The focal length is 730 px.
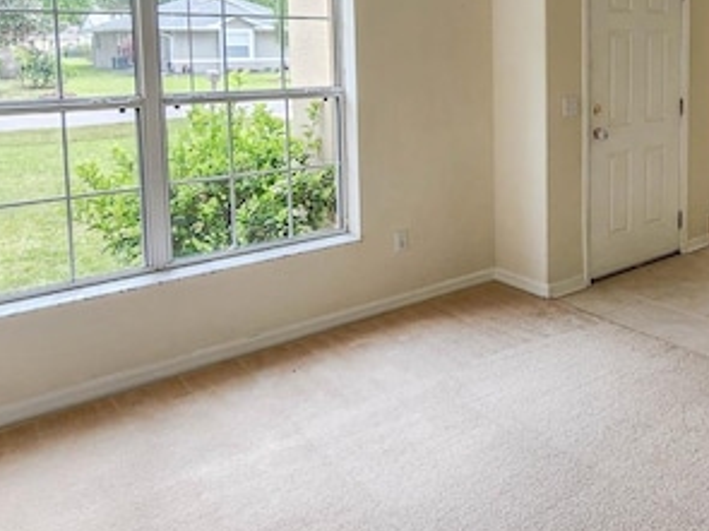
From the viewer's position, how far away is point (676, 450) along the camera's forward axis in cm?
260

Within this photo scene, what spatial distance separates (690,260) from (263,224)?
2.86 meters

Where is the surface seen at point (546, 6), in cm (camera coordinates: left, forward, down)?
(-107, 387, -145)

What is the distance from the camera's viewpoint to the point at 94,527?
2618 millimetres

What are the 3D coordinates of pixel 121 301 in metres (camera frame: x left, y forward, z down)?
(0.98, 3.50, 0.14)

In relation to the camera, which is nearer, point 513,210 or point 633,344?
point 633,344

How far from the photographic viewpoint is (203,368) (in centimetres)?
370

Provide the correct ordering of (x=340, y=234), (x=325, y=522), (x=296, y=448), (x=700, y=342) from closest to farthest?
(x=325, y=522) → (x=296, y=448) → (x=700, y=342) → (x=340, y=234)

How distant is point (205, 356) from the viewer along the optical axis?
12.2ft

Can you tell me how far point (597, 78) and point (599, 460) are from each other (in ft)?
8.11

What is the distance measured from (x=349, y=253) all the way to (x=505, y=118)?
1.25m

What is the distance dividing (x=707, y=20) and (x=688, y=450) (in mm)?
3664

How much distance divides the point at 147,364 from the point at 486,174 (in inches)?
84.1

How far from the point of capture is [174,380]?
361 centimetres

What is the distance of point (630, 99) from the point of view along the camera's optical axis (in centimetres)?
437

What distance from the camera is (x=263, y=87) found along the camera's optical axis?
3757mm

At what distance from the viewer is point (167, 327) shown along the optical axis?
3.62 meters

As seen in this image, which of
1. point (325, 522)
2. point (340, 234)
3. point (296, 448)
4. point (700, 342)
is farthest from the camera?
point (340, 234)

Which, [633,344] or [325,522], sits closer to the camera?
[325,522]

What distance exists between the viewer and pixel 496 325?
12.9 feet

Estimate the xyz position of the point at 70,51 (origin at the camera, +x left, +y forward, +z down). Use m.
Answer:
(1.17, 3.32, -0.92)

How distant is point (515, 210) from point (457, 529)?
7.87 ft

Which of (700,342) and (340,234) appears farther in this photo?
(340,234)
